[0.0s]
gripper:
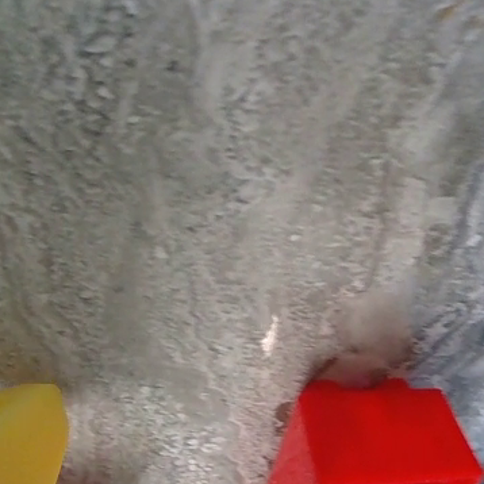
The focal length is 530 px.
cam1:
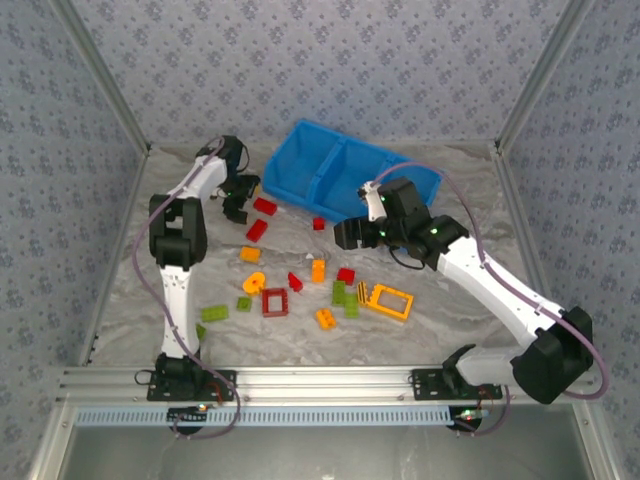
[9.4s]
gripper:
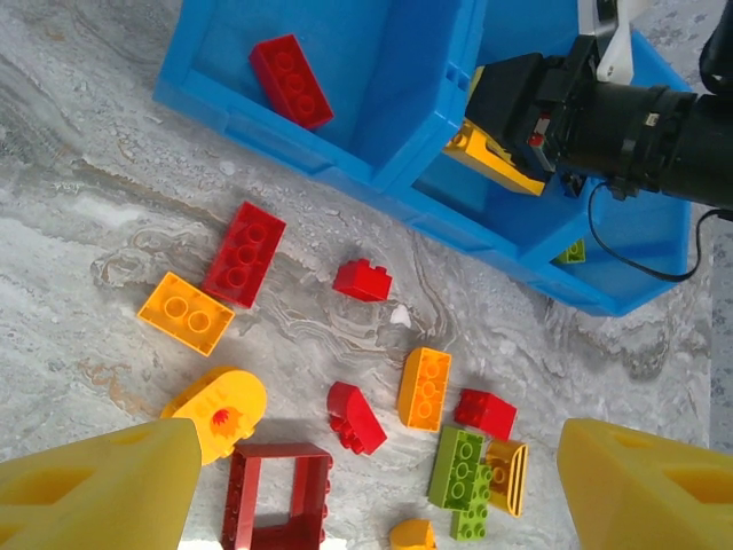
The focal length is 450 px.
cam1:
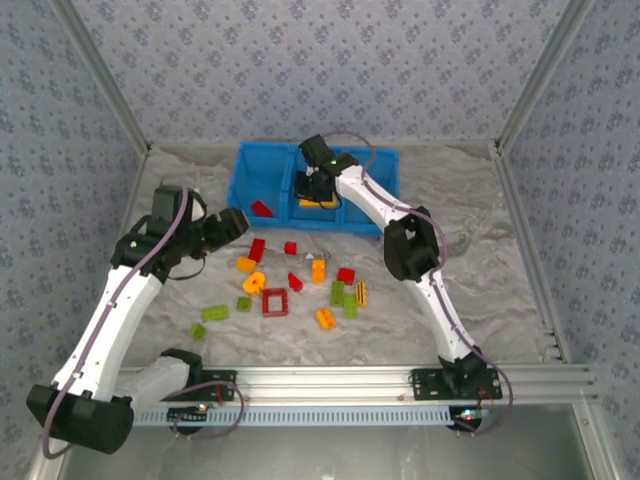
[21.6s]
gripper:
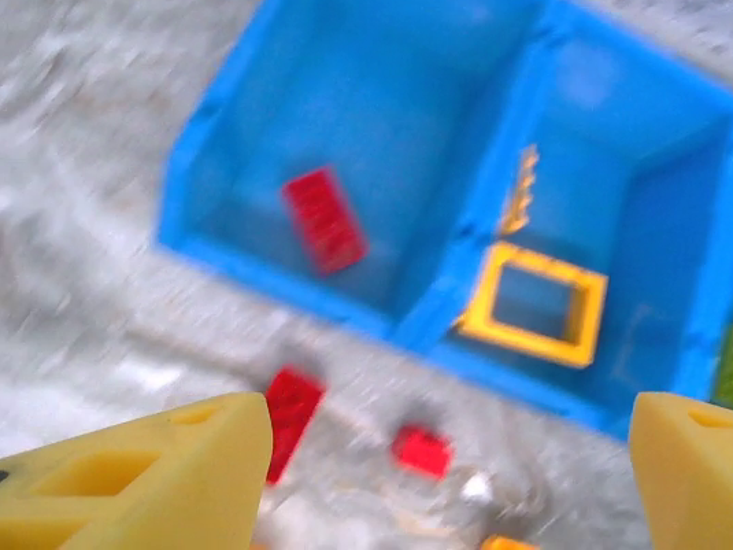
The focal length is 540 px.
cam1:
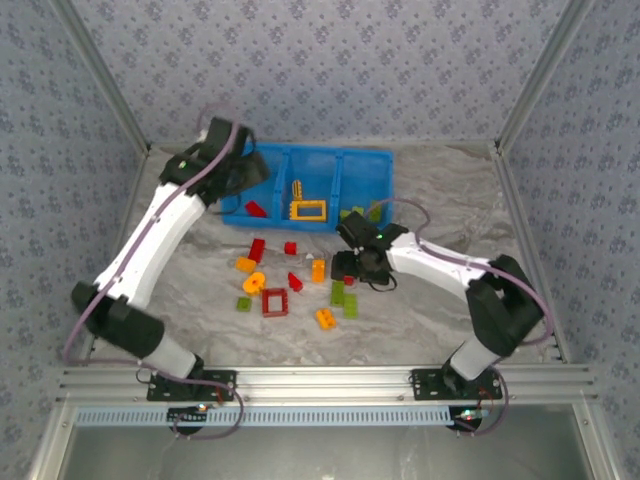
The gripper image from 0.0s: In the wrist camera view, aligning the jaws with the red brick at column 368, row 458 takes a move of 0.013 m right and 0.007 m down.
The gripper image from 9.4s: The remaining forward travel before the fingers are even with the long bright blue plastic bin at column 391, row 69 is 0.312 m.
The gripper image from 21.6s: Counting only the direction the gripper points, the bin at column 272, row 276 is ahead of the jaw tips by 0.193 m.
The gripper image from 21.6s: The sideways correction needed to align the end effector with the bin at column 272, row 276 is 0.101 m left.
